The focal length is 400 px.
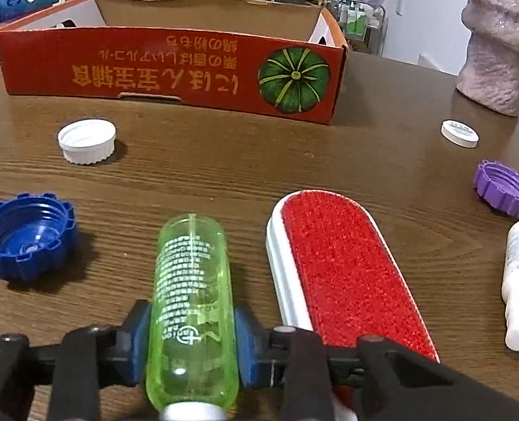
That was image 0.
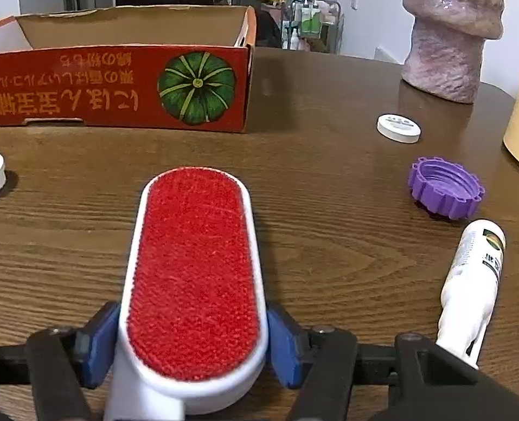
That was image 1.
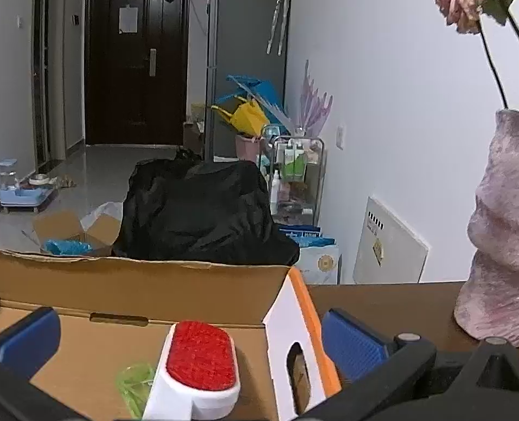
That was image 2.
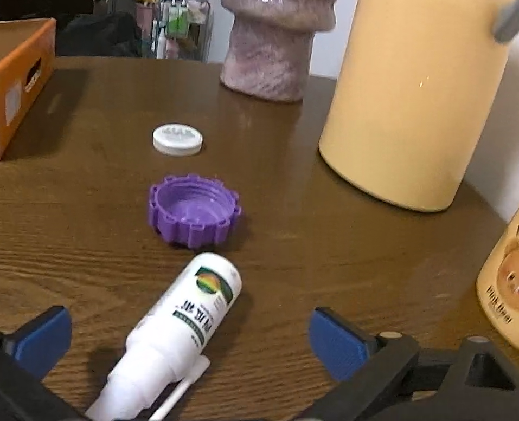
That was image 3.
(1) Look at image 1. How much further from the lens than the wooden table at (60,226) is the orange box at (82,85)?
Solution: About 76 mm.
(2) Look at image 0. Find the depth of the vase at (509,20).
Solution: I'd estimate 394 mm.
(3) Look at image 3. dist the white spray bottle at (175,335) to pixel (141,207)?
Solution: Around 121 mm, point to point.
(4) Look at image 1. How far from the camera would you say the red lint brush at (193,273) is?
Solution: Around 138 mm.
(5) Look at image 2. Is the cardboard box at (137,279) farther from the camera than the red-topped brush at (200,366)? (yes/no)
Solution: yes
